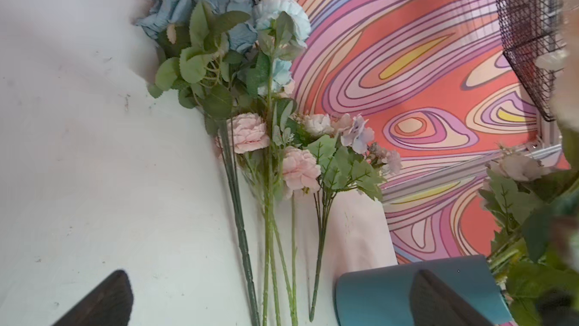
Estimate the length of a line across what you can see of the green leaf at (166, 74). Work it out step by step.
Actual size ≈ 3.2 cm
Opposite edges: (159, 87), (176, 58)
Apparent size = √((176 − 159)² + (87 − 58)²) = 34 px
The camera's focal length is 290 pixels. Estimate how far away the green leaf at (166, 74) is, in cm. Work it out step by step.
Distance from the camera = focal length × actual size ÷ apparent size = 290 × 3.2 ÷ 34 = 27.3 cm
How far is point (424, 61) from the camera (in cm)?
58.4
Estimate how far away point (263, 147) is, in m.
0.364
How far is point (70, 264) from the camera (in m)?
0.194
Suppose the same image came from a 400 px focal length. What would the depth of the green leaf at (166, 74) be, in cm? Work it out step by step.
Distance from the camera = focal length × actual size ÷ apparent size = 400 × 3.2 ÷ 34 = 37.6 cm
